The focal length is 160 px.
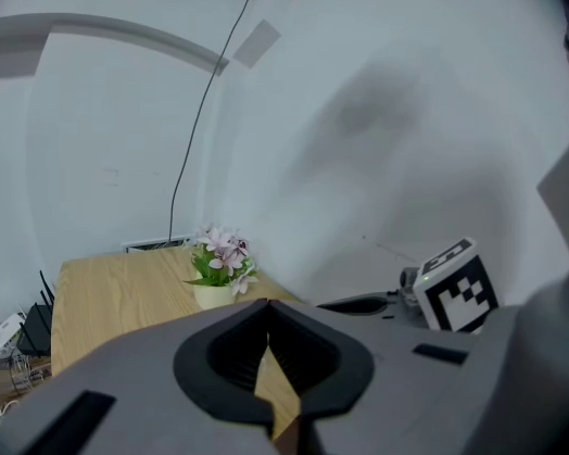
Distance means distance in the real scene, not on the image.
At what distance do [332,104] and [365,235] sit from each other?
1.165 feet

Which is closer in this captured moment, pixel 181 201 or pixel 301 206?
pixel 301 206

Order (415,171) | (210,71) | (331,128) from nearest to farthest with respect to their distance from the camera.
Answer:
(415,171)
(331,128)
(210,71)

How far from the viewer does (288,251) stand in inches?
20.36

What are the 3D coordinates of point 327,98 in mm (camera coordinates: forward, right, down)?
(381, 128, -359)

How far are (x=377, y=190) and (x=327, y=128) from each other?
0.212 m

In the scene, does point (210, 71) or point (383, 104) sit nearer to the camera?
point (383, 104)

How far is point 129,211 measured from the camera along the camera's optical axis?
477mm

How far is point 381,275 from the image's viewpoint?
1.163ft

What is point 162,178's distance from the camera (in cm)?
54.0

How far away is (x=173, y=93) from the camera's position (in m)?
0.426

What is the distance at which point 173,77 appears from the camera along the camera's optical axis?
1.289ft

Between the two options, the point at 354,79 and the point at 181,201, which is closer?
the point at 354,79

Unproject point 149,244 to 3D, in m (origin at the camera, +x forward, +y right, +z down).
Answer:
(0.568, -0.575, 0.082)

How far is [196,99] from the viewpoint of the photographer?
19.80 inches

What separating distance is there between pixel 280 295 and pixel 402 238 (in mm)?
373

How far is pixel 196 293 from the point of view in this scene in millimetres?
363

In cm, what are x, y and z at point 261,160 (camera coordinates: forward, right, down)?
(54.9, -8.0, -24.0)

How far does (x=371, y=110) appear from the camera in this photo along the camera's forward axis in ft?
1.060

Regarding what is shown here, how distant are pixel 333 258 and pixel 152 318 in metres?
0.467

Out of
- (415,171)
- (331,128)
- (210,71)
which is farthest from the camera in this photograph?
(210,71)

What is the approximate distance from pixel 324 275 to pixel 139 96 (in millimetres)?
855

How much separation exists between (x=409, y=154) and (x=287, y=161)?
33.1 cm
